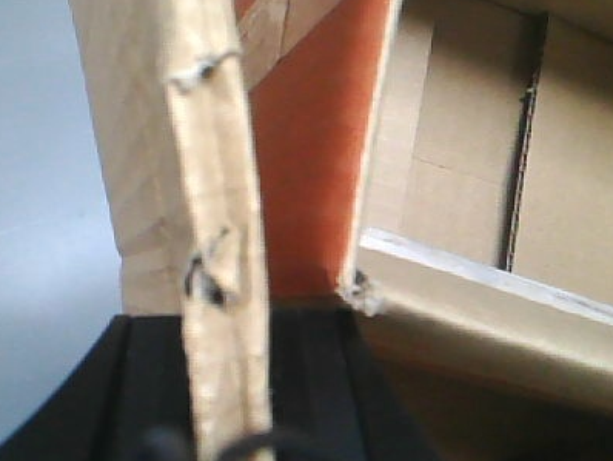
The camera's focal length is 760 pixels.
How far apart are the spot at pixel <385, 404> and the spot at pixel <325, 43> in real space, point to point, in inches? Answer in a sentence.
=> The estimated distance from the spot at pixel <325, 43> to the spot at pixel <385, 404> is 3.5 in.
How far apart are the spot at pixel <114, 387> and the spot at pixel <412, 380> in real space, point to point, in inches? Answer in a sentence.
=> The estimated distance from the spot at pixel <412, 380> to the spot at pixel <114, 387> is 9.2 in.
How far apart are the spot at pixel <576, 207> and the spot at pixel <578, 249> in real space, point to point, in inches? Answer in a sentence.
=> The estimated distance from the spot at pixel <578, 249> to the spot at pixel <576, 207> is 0.7 in.
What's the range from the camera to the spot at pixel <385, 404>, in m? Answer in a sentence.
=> The camera sees the spot at pixel <385, 404> at a depth of 0.095 m.
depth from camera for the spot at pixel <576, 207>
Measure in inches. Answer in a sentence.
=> The distance between the lens and the spot at pixel <576, 207> is 13.9 in.
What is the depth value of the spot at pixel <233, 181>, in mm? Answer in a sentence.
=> The estimated depth of the spot at pixel <233, 181> from the camera is 95 mm.
